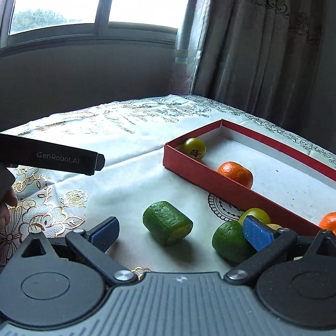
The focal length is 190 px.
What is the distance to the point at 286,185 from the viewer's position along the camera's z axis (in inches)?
10.15

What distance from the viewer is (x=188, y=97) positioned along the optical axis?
2.237 feet

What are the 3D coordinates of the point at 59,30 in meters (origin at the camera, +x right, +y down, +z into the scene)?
(-0.501, -0.617, 0.604)

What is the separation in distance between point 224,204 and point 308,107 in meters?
1.220

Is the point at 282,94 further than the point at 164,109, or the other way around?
the point at 282,94

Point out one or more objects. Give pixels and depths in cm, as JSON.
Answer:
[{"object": "counter", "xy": [136, 181], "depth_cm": 23.3}, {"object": "box", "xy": [235, 193], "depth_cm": 20.2}]

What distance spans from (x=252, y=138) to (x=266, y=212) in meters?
0.201

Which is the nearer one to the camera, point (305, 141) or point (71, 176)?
point (71, 176)

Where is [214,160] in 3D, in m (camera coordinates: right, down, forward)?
(0.072, -0.011, 0.292)

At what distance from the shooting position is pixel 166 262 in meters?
0.145

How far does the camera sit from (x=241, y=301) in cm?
4.2

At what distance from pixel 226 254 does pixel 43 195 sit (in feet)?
0.651

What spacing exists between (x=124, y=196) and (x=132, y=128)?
194mm

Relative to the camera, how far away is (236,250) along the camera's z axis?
0.137 m

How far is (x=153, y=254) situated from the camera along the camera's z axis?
151 millimetres

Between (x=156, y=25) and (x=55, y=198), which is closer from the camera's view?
(x=55, y=198)

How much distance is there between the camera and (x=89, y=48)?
682 mm

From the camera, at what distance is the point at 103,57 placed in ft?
2.380
